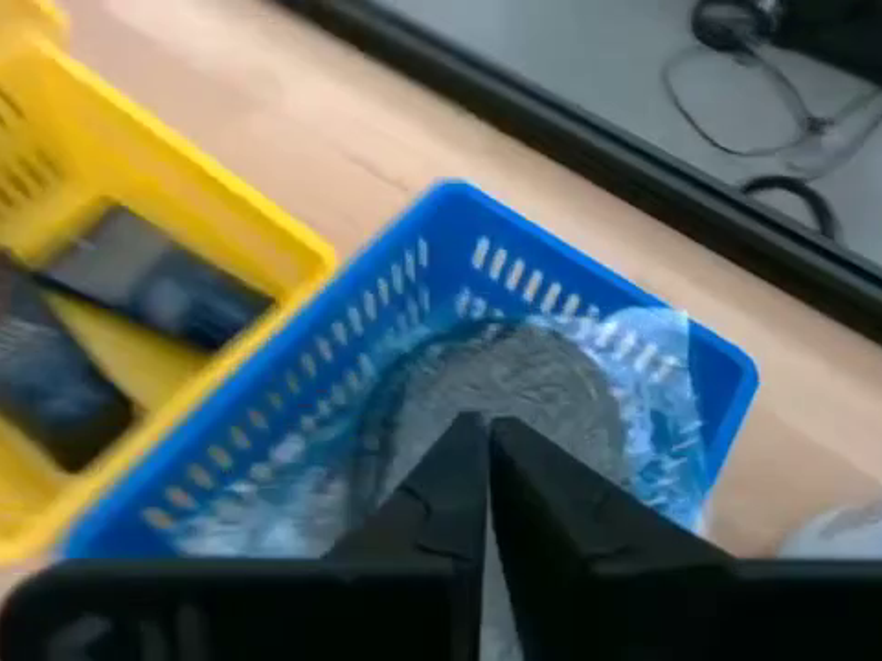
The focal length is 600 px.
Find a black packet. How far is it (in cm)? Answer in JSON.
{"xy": [125, 267], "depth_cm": 23.6}
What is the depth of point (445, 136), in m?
0.328
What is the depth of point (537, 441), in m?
0.091
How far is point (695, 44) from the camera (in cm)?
187.1
